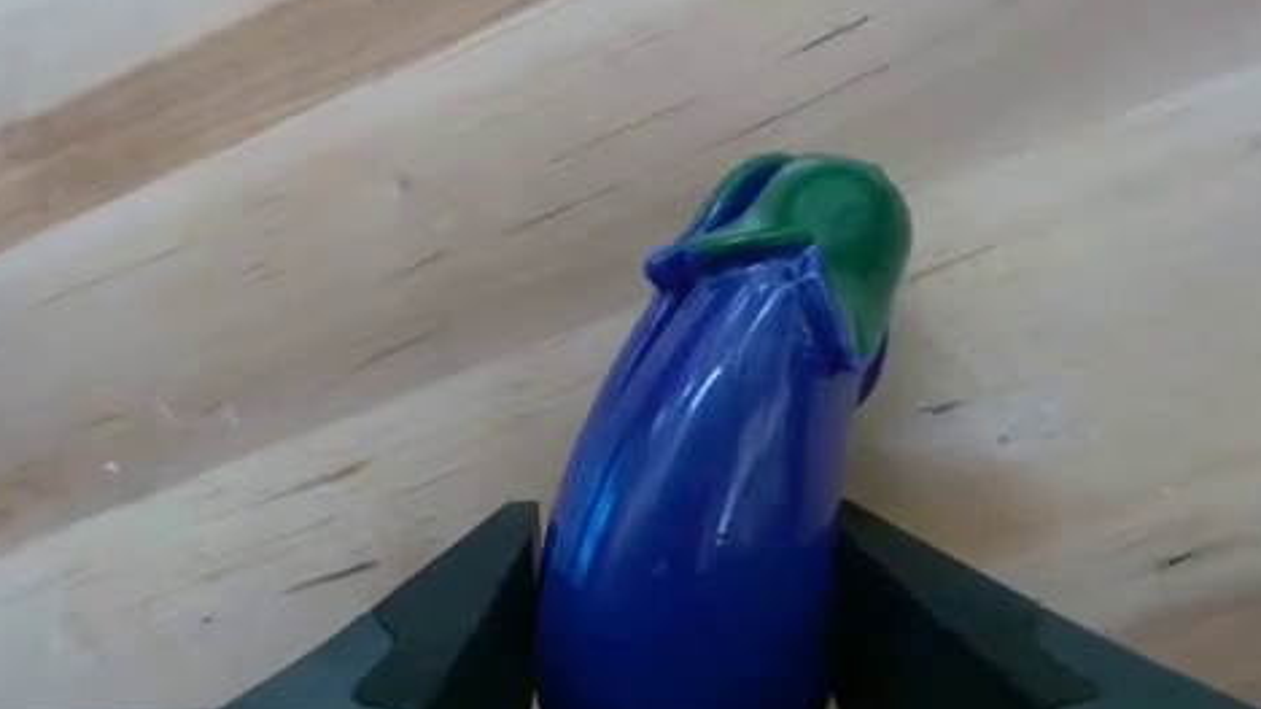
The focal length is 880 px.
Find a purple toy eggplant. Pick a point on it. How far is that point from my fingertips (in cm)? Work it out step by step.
Where the fingertips would meet: pixel (687, 538), depth ~ 10.9 cm
Purple toy eggplant: pixel (685, 589), depth ~ 8.3 cm
Forward = object depth - fingertip depth = 8.3 - 10.9 = -2.6 cm
Right of the fingertips ~ -0.3 cm
Down from the fingertips ~ 0.0 cm
Distance = sqrt(forward**2 + right**2 + down**2) = sqrt((-2.6)**2 + (-0.3)**2 + 0.0**2) = 2.6 cm
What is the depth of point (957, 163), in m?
0.111
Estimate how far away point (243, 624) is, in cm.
12.6
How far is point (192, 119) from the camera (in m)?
0.130
